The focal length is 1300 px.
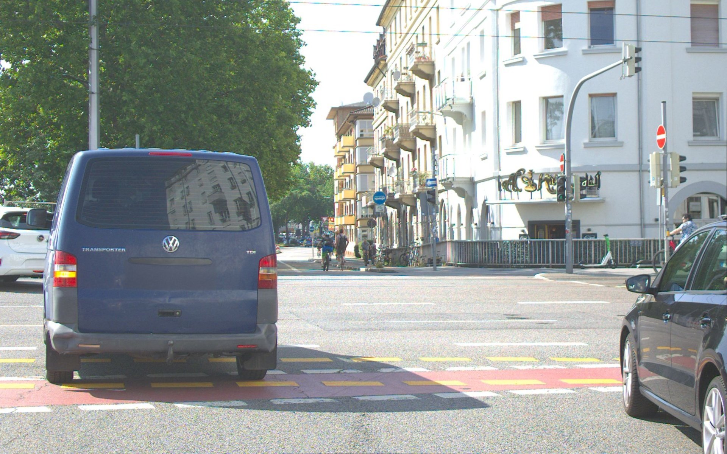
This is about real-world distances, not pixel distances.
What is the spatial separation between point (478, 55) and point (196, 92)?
1550 centimetres

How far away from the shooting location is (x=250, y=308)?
997cm

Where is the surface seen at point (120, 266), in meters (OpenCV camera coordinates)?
(-1.81, 0.33, 9.76)

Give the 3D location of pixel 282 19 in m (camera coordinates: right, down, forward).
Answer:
(-3.43, -8.80, 56.50)

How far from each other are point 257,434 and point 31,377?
356 centimetres

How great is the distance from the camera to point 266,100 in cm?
4770

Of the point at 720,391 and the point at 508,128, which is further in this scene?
the point at 508,128

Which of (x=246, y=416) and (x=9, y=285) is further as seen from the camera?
(x=9, y=285)

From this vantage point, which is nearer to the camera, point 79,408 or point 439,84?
point 79,408

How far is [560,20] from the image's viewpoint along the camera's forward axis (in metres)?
51.6

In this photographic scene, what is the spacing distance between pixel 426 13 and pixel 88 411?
72373 mm

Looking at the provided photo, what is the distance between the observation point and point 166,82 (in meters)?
45.0

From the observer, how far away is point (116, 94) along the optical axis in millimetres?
45376

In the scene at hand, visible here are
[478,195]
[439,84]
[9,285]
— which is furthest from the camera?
[439,84]

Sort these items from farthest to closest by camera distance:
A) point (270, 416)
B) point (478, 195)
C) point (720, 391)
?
point (478, 195)
point (270, 416)
point (720, 391)

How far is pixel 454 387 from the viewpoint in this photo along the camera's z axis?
1103 cm

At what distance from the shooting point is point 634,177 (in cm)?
4760

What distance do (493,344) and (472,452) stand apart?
6.86 meters

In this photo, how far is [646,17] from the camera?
4752 centimetres

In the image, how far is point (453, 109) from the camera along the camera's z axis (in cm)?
5988

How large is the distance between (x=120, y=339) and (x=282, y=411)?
1.35m

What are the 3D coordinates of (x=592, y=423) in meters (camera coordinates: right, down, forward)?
(1.61, 1.39, 9.04)

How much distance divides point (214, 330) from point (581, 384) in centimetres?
345
